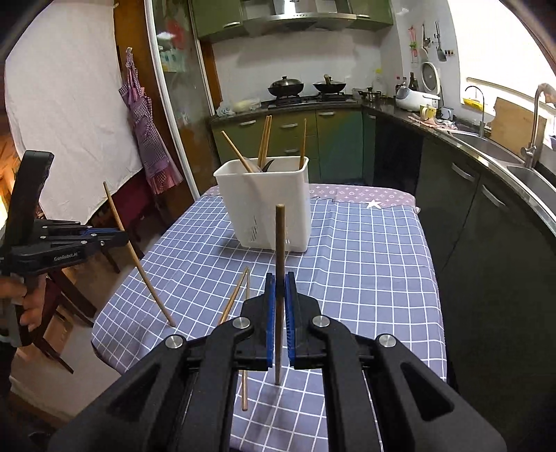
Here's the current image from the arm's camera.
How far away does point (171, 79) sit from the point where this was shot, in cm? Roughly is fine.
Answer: Its depth is about 102 centimeters.
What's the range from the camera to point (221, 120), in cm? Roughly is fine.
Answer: The camera is 158 centimeters from point (221, 120).
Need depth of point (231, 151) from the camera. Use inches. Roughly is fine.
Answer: 69 inches.
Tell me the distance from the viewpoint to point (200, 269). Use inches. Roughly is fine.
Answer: 15 inches from the camera.
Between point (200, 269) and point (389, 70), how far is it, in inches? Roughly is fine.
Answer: It comes to 92 inches.
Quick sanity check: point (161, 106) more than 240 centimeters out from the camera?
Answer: no
